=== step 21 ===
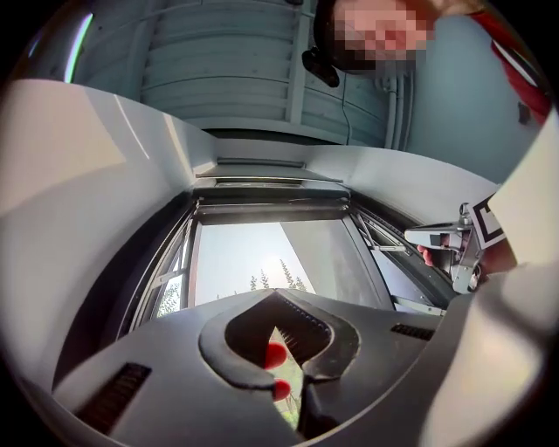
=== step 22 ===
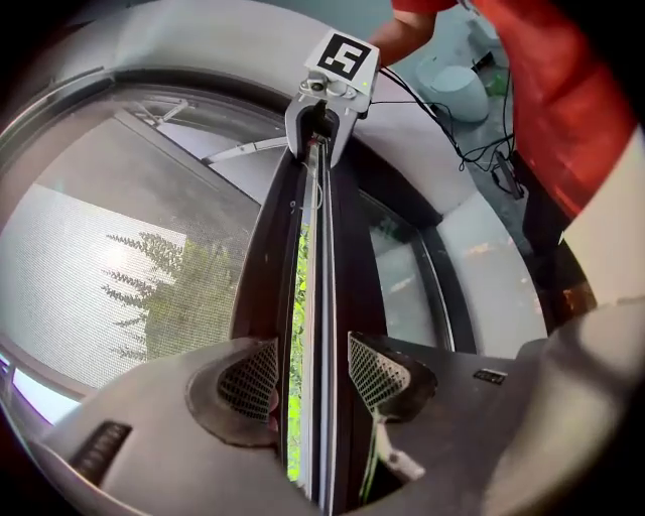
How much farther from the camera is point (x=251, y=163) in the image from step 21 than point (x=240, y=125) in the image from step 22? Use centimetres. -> 69.4
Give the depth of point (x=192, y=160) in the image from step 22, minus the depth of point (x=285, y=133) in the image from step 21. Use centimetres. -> -74.0
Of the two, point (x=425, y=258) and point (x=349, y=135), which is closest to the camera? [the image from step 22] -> point (x=349, y=135)
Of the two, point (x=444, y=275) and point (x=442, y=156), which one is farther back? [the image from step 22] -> point (x=444, y=275)
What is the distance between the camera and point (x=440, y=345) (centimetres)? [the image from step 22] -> 49.1
